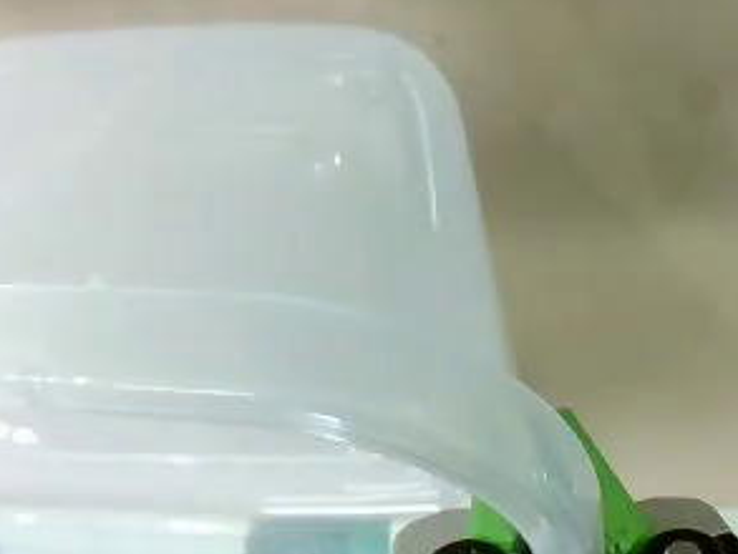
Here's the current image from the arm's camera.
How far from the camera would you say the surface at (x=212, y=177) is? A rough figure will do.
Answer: It's about 7in away.
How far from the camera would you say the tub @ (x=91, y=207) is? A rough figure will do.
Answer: It's about 8in away.
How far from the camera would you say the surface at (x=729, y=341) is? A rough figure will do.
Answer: It's about 9in away.
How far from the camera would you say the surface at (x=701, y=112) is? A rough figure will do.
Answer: It's about 7in away.
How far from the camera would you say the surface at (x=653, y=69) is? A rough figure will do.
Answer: It's about 7in away.
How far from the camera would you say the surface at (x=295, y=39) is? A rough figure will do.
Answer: It's about 7in away.
